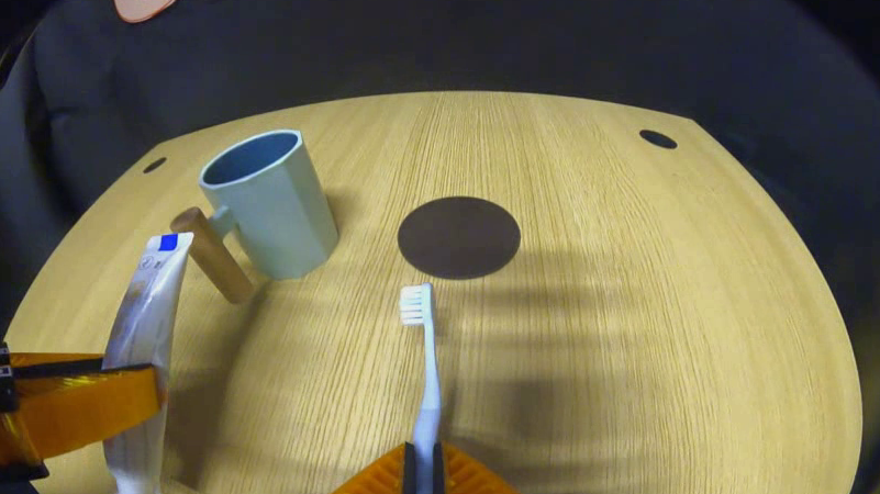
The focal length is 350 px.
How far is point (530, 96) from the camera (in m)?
0.428
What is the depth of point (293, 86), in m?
0.474
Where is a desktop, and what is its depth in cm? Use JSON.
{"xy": [647, 356], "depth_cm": 17.3}
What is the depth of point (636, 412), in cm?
15.4
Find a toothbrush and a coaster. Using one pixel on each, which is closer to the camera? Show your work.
Toothbrush: pixel (431, 390), depth ≈ 15.7 cm
Coaster: pixel (459, 237), depth ≈ 24.4 cm
Comparison: 15.7 < 24.4
Closer: toothbrush
